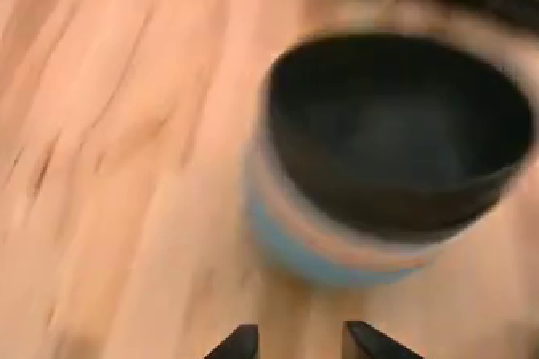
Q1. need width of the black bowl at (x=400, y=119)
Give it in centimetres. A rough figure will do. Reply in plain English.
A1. For the black bowl at (x=400, y=119), the width is 13 cm.

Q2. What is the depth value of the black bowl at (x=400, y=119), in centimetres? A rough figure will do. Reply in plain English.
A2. Measured from the camera, the black bowl at (x=400, y=119) is 32 cm away.

